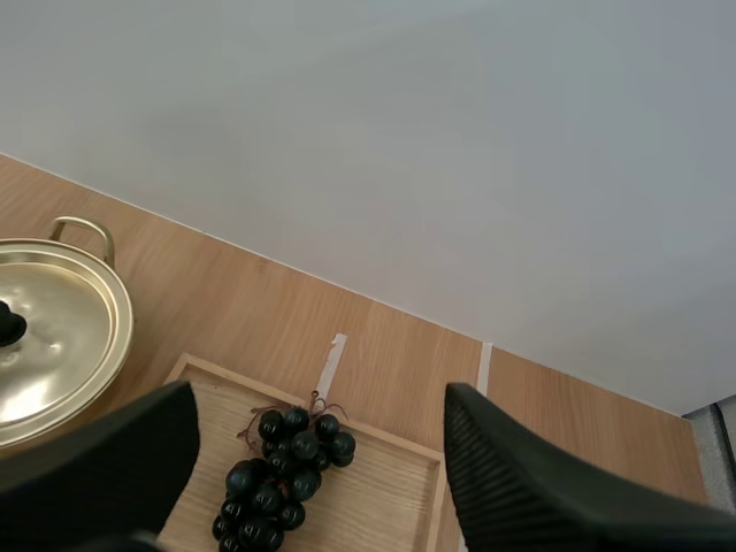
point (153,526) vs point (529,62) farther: Point (529,62).
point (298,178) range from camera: 408 mm.
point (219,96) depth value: 362 mm.
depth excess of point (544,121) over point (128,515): 224 mm.
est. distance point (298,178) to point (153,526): 346 mm.
